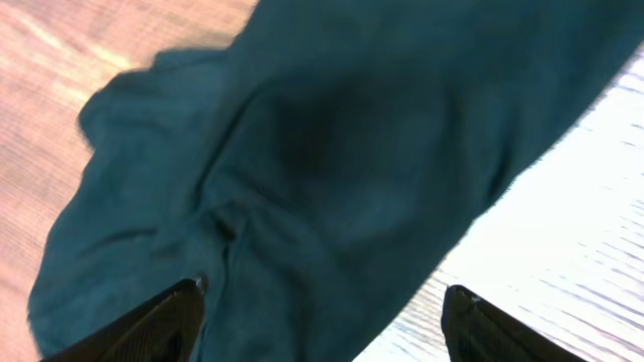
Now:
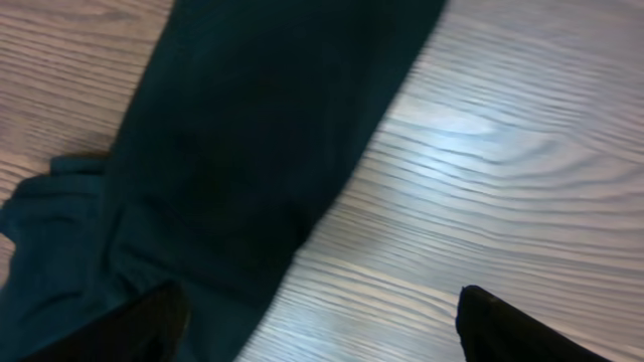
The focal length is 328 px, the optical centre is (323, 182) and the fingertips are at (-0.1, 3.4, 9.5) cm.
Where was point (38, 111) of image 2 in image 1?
[155, 1]
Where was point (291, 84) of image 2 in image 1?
out of view
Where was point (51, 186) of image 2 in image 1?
[150, 83]
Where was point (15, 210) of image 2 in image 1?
[105, 106]
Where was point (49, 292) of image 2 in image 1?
[119, 224]
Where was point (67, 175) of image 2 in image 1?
[174, 71]
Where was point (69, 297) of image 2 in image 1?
[141, 234]
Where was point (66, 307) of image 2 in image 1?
[135, 247]
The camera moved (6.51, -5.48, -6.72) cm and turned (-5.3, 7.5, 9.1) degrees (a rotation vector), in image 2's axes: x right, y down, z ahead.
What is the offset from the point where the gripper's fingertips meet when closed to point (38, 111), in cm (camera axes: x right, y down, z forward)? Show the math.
In image 1: (155, 1)
Lens distortion: small
Without the rotation = (155, 1) rotated by (5.3, -7.5, -9.1) degrees = (50, -22)
Parallax in y = -22 − 111 = -133 px
Pixels from centre = -22 − 182 = -204 px
Depth = (focal length × move down − pixels from centre × move ahead) / parallax = (328 × (-5.48) − (-204) × (-6.72)) / (-133) = (-1797.44 − 1370.88) / (-133) = -3168.32 / (-133) = 23.8 cm
Right of the camera ≈ -21.0 cm
Down from the camera ≈ -5.2 cm
Offset = (right, down, depth) − fingertips = (-21.0, -5.2, 23.8) − (-0.1, 3.4, 9.5) = (-20.9, -8.6, 14.3) cm
Would closing now pinch that exact spot? no
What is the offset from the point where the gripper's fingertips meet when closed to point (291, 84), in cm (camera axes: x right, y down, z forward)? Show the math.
In image 1: out of view, so can't triangulate
Estimated depth ≈ 21.3 cm
Right of the camera = (x − centre x) × depth / focal length = (291 − 323) × 21.3 / 328 = -2.1 cm
Down from the camera = (y − centre y) × depth / focal length = (84 − 182) × 21.3 / 328 = -6.4 cm
Offset = (right, down, depth) − fingertips = (-2.1, -6.4, 21.3) − (-0.1, 3.4, 9.5) = (-2.0, -9.8, 11.8) cm
Would closing now pinch that exact spot? no
